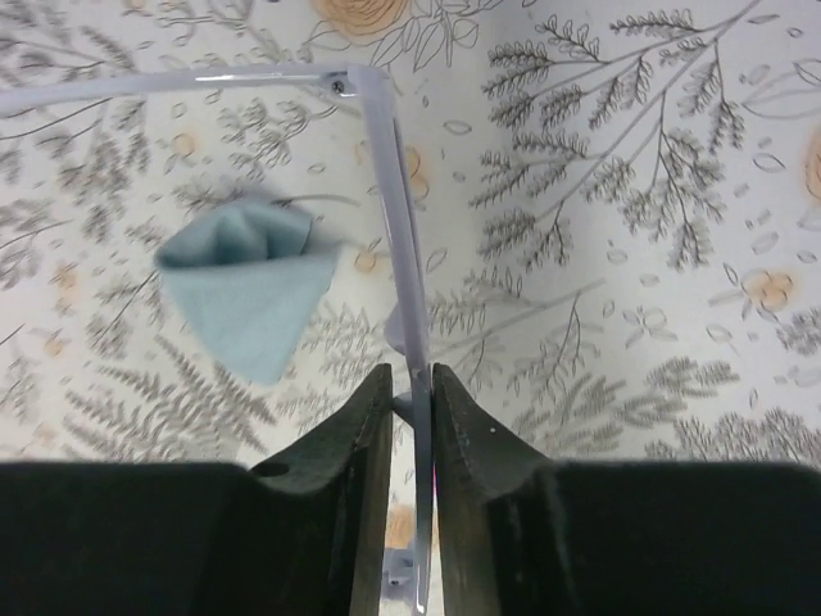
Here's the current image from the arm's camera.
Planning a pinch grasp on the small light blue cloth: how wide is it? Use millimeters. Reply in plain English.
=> The breadth of the small light blue cloth is about 58 mm.
